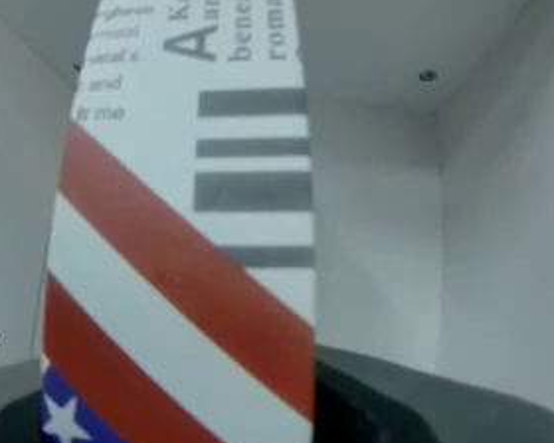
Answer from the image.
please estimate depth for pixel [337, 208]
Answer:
It's roughly 27.3 cm from the lens.
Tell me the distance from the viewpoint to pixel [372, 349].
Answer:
Pixel [372, 349] sits about 26.0 cm away.
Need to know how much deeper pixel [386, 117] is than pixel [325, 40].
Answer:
By about 8.0 cm.
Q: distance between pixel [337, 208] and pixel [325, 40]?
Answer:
Around 14.2 cm, point to point.
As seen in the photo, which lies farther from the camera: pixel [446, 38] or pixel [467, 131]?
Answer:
That would be pixel [467, 131].
